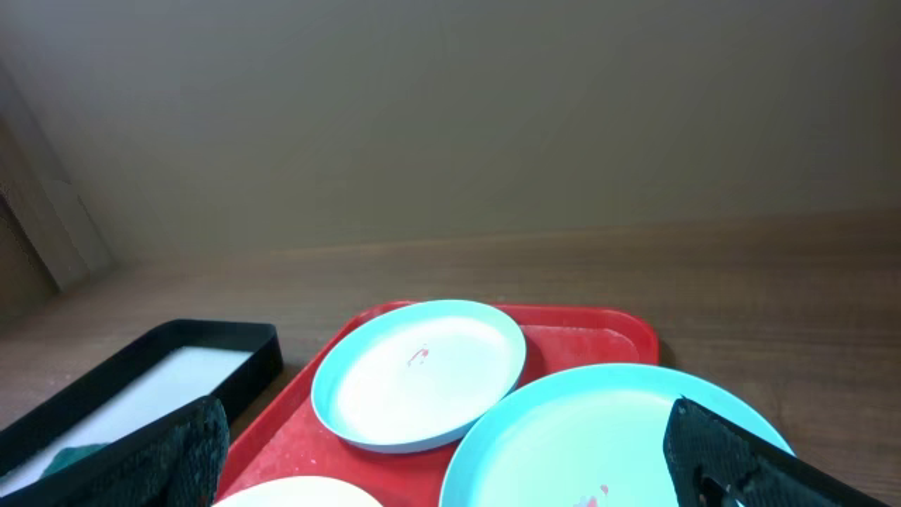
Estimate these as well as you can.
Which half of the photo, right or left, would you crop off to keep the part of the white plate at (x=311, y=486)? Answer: right
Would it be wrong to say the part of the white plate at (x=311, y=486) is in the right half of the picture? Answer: yes
